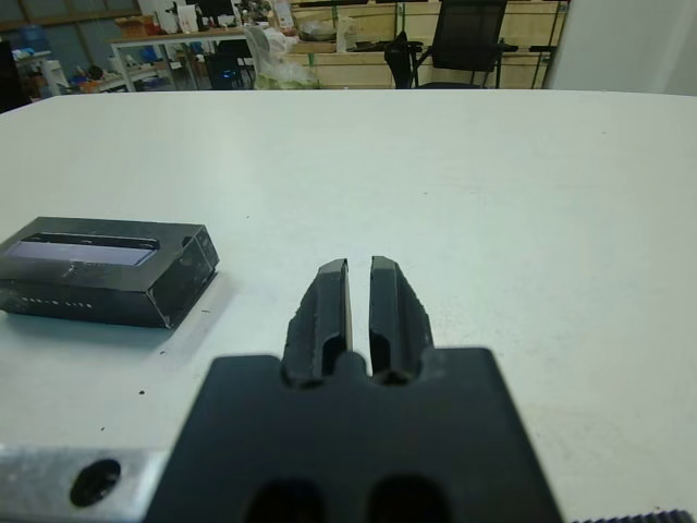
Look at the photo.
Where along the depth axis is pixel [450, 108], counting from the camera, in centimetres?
46.8 centimetres
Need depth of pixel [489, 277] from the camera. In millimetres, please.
183 millimetres
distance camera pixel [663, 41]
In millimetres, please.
1783 millimetres
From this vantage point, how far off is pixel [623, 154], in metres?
0.314 metres
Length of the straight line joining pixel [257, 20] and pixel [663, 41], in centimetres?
323.9 centimetres
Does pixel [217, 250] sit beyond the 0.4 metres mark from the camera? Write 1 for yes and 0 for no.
0
